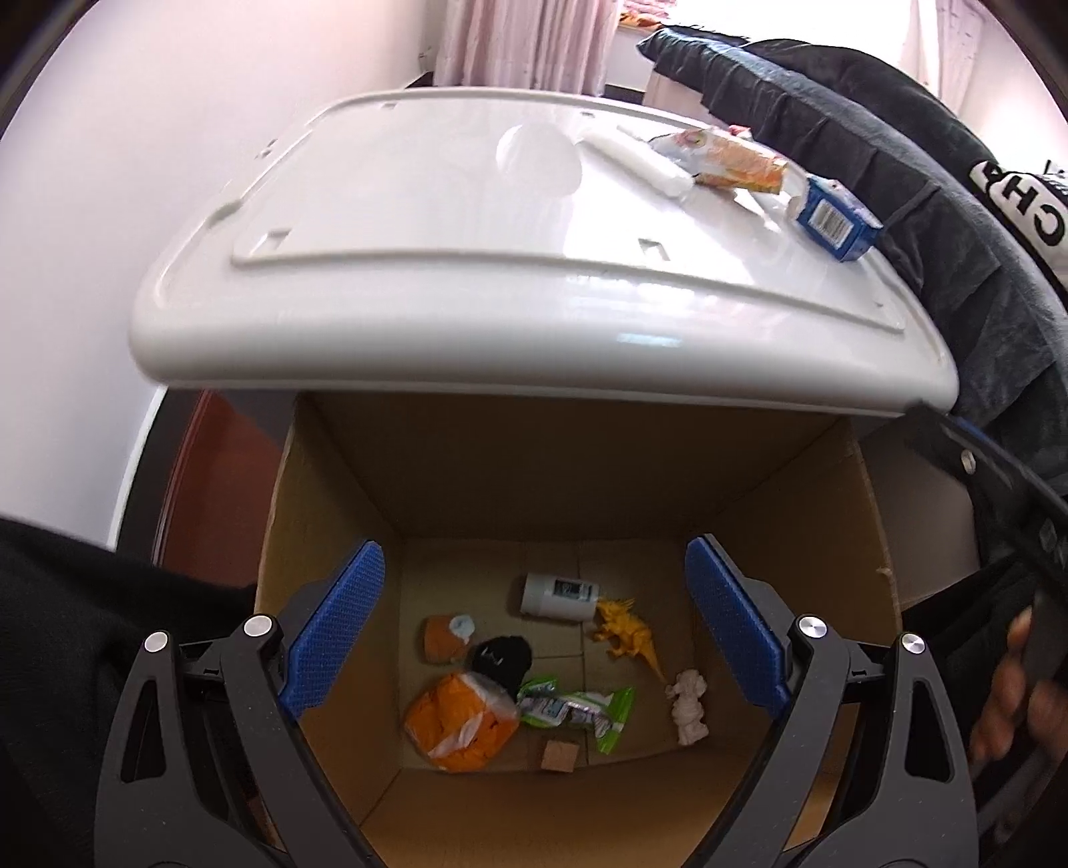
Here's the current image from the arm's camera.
Prompt: The white bottle at (557, 595) and the yellow toy dinosaur at (624, 631): distance? Reply in plain English.
Response: The distance from the white bottle to the yellow toy dinosaur is 3.4 inches.

Prompt: what's the real distance the crumpled tissue at (687, 694) to the green packet at (581, 711)
Reply in plain English.
Response: Between the crumpled tissue and the green packet, the distance is 5.0 inches.

Prompt: Estimate the physical length of the white bottle from the picture. Reply in plain English.
Response: At its longest, the white bottle measures roughly 3.0 inches.

Prompt: Find the distance between the green packet and the camera. Reply in plain English.
Response: The camera sees the green packet at a depth of 13.1 inches.

Prompt: The white bottle or the orange wrapper, farther from camera? Reply in plain English.
Response: Of the white bottle and the orange wrapper, the more distant from the viewpoint is the white bottle.

